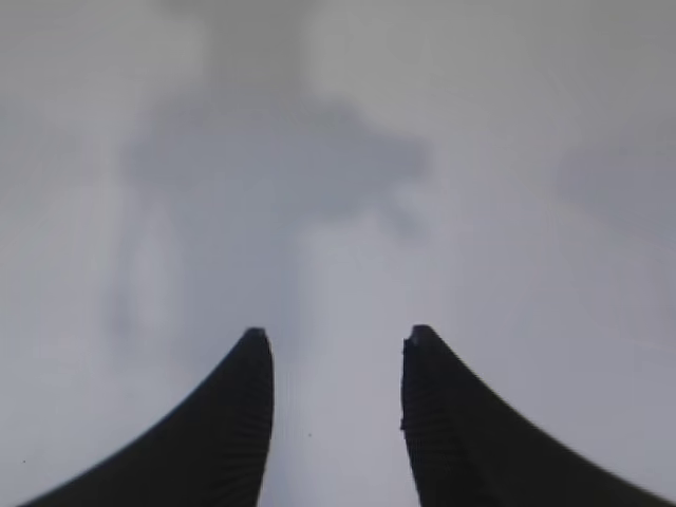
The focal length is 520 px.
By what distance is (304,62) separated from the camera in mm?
292

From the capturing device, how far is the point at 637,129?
290mm

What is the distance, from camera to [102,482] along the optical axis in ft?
0.210

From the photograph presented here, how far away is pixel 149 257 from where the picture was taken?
293 millimetres

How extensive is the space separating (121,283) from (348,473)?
16.6 cm

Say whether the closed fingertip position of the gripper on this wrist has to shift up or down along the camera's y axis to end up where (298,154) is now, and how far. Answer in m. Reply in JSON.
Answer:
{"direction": "up", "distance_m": 0.070}

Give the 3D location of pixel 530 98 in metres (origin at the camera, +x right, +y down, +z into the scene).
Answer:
(0.106, -0.075, 0.291)

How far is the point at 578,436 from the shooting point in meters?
0.290

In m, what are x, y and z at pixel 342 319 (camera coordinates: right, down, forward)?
(0.001, 0.048, 0.292)

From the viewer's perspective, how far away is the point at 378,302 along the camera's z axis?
291 millimetres

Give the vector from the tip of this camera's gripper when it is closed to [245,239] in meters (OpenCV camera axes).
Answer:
(-0.052, -0.022, 0.171)

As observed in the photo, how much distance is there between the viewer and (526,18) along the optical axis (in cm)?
29.1

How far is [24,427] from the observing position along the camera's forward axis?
293 mm

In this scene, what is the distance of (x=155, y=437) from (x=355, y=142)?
23.4cm

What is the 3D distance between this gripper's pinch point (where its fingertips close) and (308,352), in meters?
0.177

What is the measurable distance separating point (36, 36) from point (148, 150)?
89 millimetres

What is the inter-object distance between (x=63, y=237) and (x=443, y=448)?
10.71 inches

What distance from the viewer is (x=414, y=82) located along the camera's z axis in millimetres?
291

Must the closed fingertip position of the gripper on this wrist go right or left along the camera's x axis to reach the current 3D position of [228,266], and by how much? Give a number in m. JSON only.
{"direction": "left", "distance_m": 0.062}

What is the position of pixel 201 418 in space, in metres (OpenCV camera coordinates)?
(-0.021, 0.028, 0.080)

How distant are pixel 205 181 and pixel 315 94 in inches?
3.10

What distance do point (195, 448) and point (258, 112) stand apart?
0.795 ft
